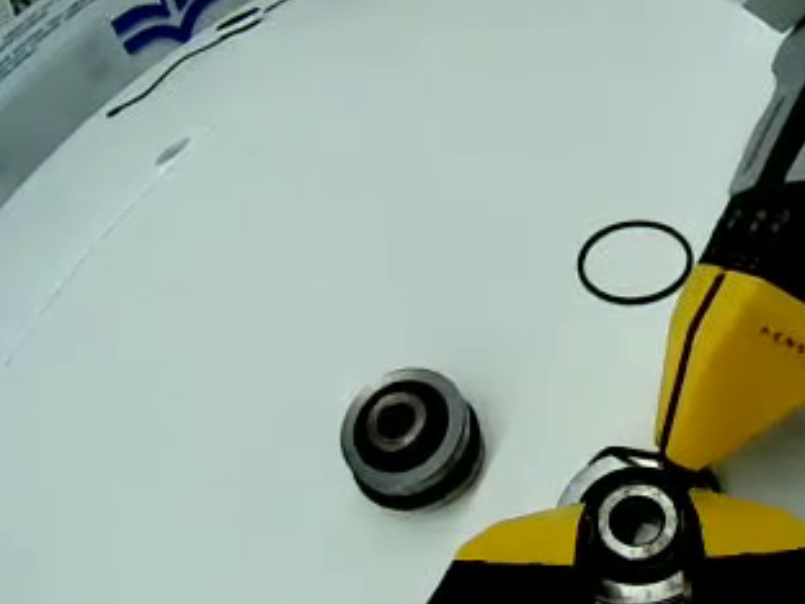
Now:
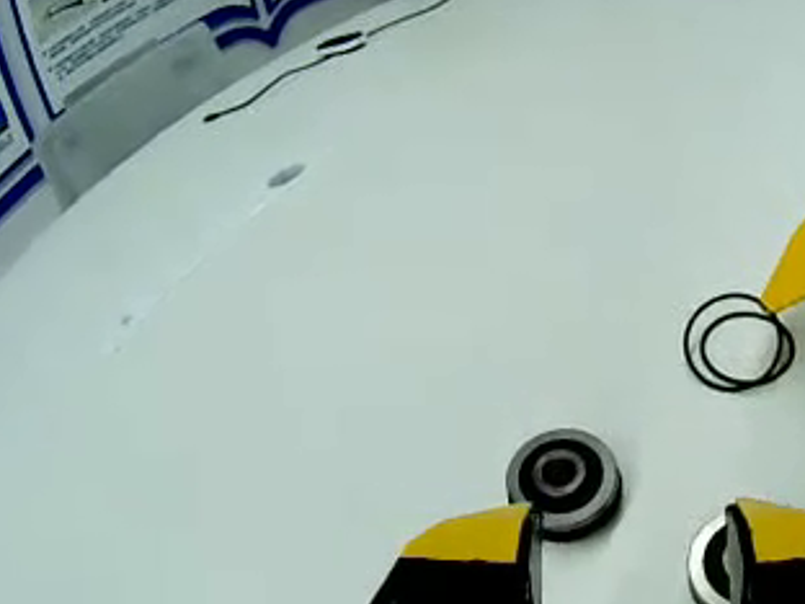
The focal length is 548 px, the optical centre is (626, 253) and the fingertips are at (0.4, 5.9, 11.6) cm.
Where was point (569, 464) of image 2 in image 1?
[408, 411]
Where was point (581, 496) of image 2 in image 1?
[423, 450]
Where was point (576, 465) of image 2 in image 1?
[415, 412]
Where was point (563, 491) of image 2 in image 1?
[400, 444]
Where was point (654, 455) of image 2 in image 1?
[531, 392]
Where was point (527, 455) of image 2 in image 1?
[364, 403]
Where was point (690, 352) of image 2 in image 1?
[585, 273]
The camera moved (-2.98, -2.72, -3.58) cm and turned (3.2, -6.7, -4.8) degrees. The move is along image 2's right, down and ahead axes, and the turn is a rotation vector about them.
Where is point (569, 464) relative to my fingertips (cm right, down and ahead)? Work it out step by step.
Same point in image 1: (408, 411)
Lens distortion: too large to triangulate
Estimated depth ≈ 18.9 cm
Right of the camera ≈ -2.1 cm
Down from the camera ≈ 7.7 cm
From the fingertips = (right, down, depth) - fingertips = (-2.1, 7.7, 18.9) - (0.4, 5.9, 11.6) = (-2.5, 1.8, 7.3) cm
Would closing now pinch that exact spot? no
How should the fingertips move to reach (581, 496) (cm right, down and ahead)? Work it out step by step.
Same point in image 1: (423, 450)
Lens distortion: too large to triangulate
Estimated depth ≈ 18.0 cm
Right of the camera ≈ -1.6 cm
Down from the camera ≈ 8.6 cm
From the fingertips = (right, down, depth) - fingertips = (-1.6, 8.6, 18.0) - (0.4, 5.9, 11.6) = (-2.0, 2.7, 6.4) cm
Would closing now pinch that exact spot? no
